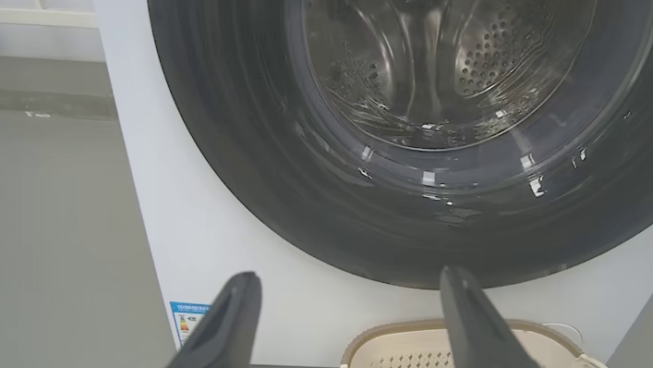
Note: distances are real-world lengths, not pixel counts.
Question: distance between the spot at pixel (502, 168) and the spot at pixel (38, 100)?
Answer: 1.179 m.

Question: What's the as-the-crow-flies distance from the spot at pixel (376, 313) to the spot at pixel (627, 0)?
Answer: 0.401 m.

Question: how far between the spot at pixel (18, 67) and the spot at pixel (294, 264)
Answer: 1.142 m.

Question: hey which is further back, the spot at pixel (294, 264) or the spot at pixel (18, 67)
Answer: The spot at pixel (18, 67).

Question: Tell me how far into the scene the spot at pixel (627, 0) sits, measured from the camera.
Answer: 0.358 m.

Question: Estimate the camera's range to the spot at pixel (38, 100).
Answer: 1.200 m.

Question: Do you think the spot at pixel (502, 168) or the spot at pixel (376, 313) is closer to the camera?
Answer: The spot at pixel (502, 168).

